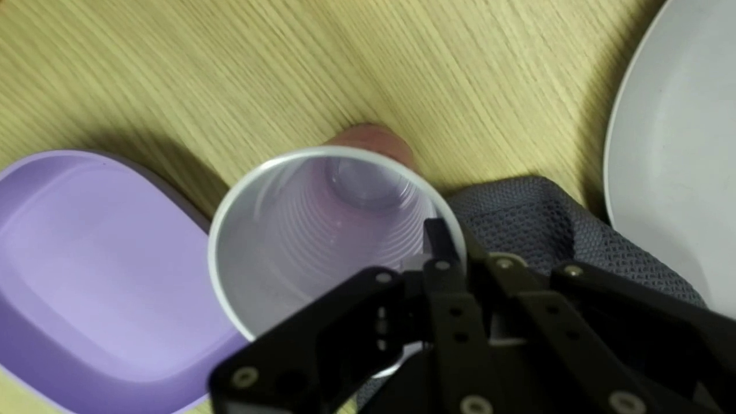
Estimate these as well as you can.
Find the real distance, not the image one, between the cup at (344, 224) and point (344, 289).
=> About 12.8 centimetres.
Find the real distance, not the image one, between point (538, 136) and point (642, 70).
=> About 6.1 centimetres.
Find the real distance, not the image one, between point (340, 221) and point (100, 331).
=> About 21.2 centimetres.
